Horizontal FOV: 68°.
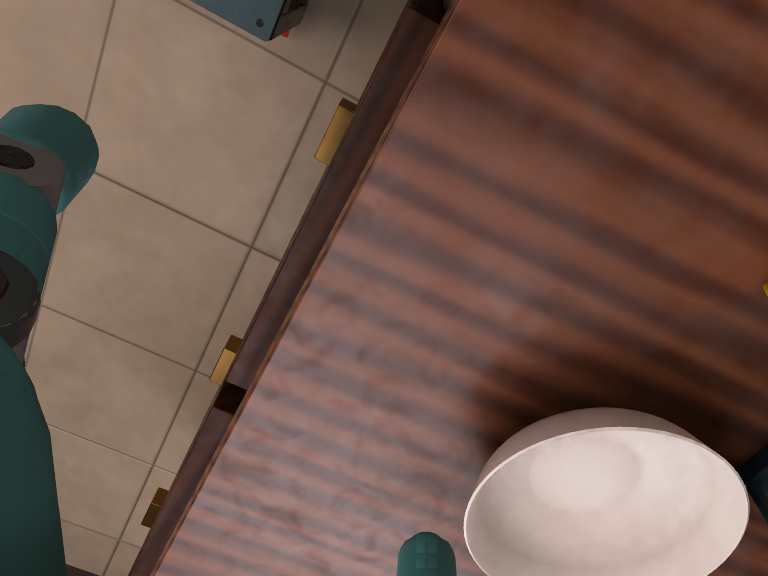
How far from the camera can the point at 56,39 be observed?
1129 millimetres

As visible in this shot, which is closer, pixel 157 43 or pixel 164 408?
pixel 157 43

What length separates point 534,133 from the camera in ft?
0.992

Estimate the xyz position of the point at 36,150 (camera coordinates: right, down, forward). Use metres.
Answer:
(-0.074, -0.029, 0.122)

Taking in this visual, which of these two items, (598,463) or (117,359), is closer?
(598,463)

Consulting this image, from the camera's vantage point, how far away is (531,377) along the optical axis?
384mm

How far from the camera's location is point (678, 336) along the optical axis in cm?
36.0

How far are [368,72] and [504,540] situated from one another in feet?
3.054

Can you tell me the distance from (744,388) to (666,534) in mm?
126

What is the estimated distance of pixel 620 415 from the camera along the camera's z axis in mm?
349

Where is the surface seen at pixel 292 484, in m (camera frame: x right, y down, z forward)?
(-0.072, 0.155, 0.452)

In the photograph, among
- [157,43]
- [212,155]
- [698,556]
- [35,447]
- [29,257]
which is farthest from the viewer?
[212,155]

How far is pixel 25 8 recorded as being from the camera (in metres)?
1.104

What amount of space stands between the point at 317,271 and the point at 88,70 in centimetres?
106.5

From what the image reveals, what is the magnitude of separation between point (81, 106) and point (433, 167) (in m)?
1.140

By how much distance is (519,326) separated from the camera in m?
0.364

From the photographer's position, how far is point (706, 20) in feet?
0.888

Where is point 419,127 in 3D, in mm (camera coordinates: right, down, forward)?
(19, -85, 305)

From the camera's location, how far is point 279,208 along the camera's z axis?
50.41 inches

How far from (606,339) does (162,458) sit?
164.3 centimetres

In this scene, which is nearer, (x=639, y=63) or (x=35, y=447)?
(x=35, y=447)

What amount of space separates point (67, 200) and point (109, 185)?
1.287 meters

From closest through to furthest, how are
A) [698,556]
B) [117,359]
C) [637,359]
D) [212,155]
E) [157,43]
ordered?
[637,359], [698,556], [157,43], [212,155], [117,359]
